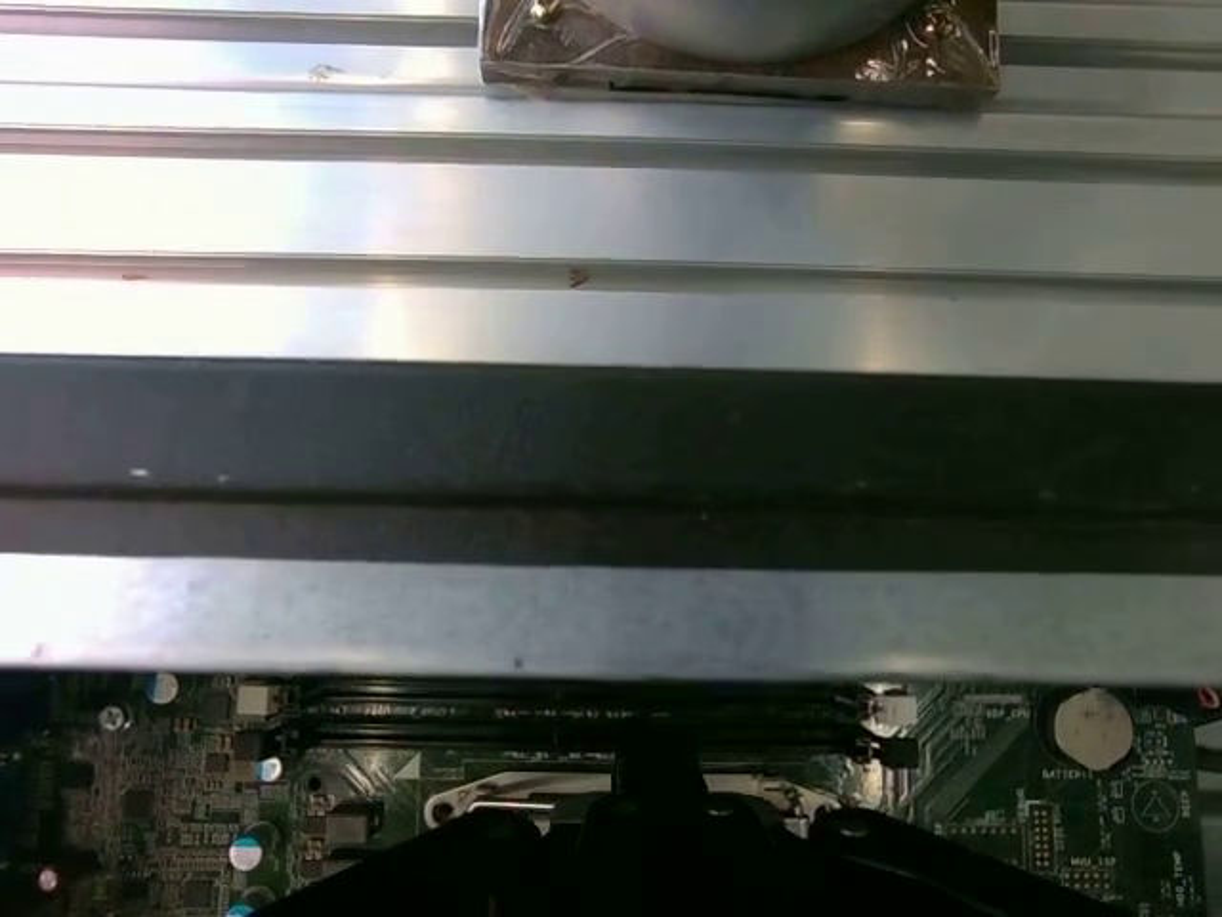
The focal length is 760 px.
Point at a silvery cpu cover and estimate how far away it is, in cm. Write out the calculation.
Position in the image: (902, 52)
Endpoints: (482, 53), (997, 53)
Size in the image = 997 - 482 = 515 px
Actual size ≈ 15.8 cm
Distance = focal length · actual size / size in the image = 760 · 15.8 / 515 = 23.3 cm
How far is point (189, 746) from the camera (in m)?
0.185
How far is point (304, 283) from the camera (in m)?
0.229
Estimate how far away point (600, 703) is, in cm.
18.8
